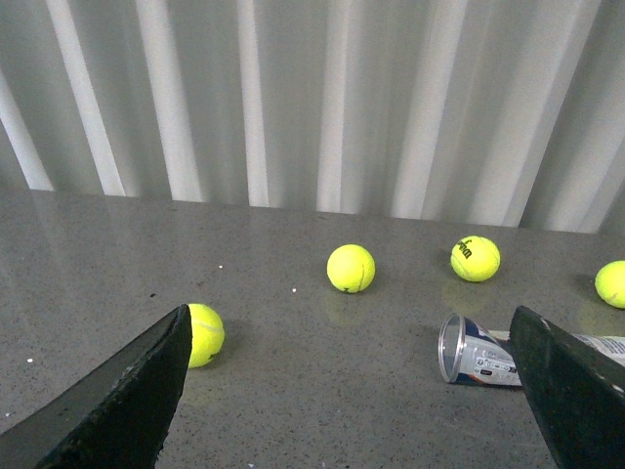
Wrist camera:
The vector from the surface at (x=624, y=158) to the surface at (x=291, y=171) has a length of 22.7 inches.
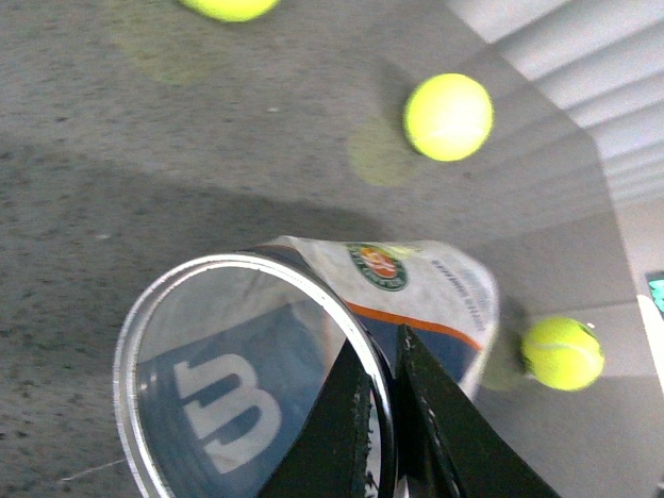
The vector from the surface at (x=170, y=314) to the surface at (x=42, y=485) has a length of 3.7 inches.
